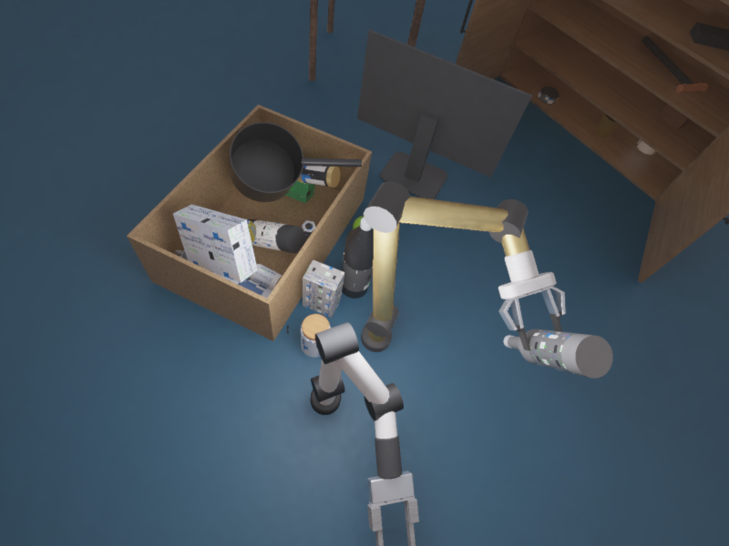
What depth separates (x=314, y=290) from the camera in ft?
3.91

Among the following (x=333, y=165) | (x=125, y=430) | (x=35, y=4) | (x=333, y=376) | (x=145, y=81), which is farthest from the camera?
(x=35, y=4)

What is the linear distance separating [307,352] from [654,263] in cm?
114.7

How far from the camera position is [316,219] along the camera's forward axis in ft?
4.80

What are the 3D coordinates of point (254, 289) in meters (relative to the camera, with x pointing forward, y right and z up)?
(1.230, -0.305, -0.047)

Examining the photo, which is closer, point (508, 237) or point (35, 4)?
point (508, 237)

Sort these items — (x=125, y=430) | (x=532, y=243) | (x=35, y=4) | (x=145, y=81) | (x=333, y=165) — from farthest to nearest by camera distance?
(x=35, y=4) → (x=145, y=81) → (x=532, y=243) → (x=333, y=165) → (x=125, y=430)

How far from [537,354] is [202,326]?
0.86m

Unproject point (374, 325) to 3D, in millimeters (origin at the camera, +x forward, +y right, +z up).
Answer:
(1125, 24, -133)

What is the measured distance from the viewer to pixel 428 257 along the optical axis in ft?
4.72

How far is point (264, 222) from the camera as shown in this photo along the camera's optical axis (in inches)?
49.94

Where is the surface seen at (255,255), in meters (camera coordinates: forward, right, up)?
(1.361, -0.335, 0.055)

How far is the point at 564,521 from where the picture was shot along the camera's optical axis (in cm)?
106.7

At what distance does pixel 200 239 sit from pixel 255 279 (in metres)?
0.21

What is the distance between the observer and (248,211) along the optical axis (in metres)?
1.45

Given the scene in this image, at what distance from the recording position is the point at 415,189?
1.58 m

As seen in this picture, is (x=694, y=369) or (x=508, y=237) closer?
(x=508, y=237)

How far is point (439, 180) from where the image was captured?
1620 mm

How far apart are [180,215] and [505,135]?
94.8cm

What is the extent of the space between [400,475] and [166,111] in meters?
1.50

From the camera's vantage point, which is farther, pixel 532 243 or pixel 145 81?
pixel 145 81

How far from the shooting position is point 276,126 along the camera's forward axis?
1.23 metres

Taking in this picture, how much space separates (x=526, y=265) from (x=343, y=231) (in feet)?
2.25
